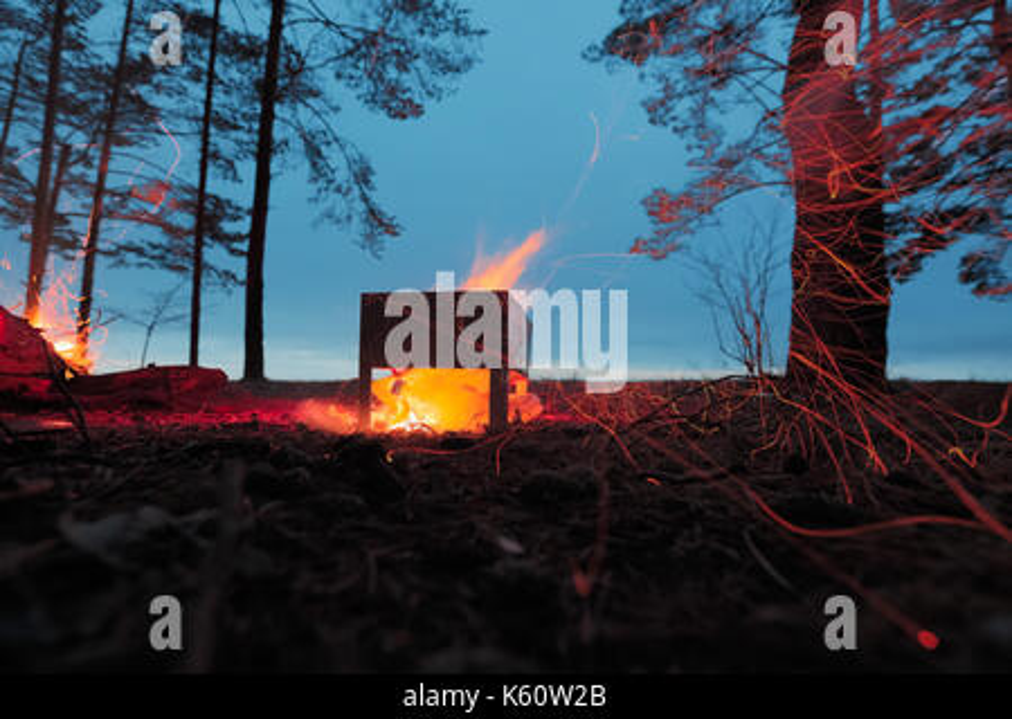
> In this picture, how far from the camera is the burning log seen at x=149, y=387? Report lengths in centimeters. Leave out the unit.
270.7
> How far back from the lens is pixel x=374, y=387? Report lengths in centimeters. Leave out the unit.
238.3
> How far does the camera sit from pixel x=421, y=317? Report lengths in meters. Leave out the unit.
2.233
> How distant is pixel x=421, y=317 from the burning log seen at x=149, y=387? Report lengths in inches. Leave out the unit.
58.6
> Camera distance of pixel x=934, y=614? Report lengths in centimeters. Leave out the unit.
81.3
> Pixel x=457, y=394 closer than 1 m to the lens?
No.
